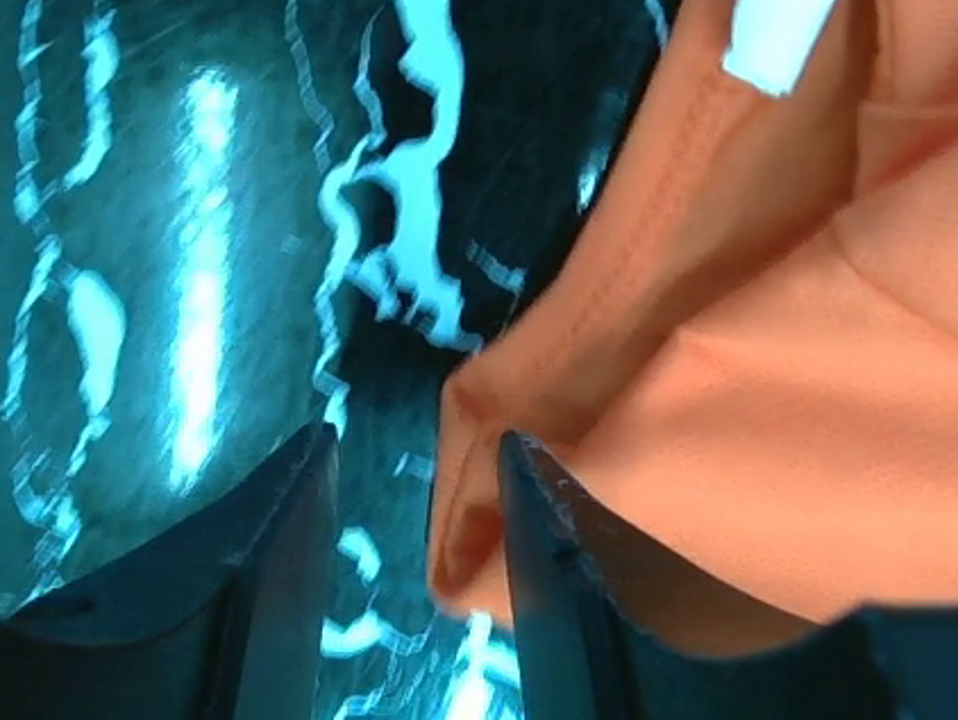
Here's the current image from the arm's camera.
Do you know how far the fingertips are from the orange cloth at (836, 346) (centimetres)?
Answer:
Around 6.8cm, I'd say.
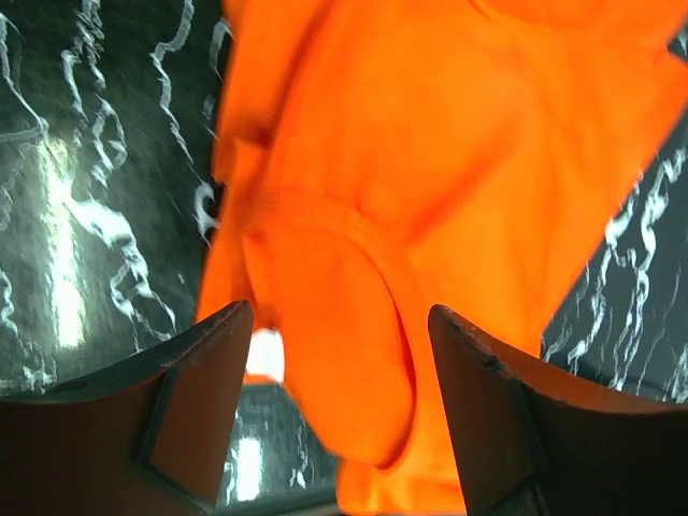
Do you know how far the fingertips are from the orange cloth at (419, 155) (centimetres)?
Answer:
Around 10.5cm, I'd say.
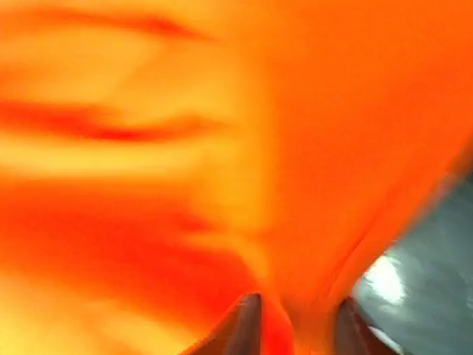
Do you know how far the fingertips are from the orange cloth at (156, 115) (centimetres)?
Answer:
Around 8.7cm, I'd say.
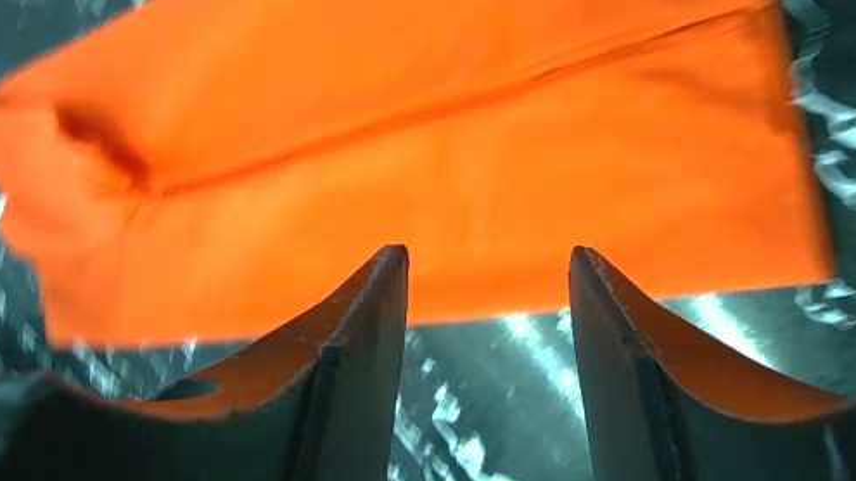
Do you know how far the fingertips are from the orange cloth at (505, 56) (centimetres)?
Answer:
Around 16.4cm, I'd say.
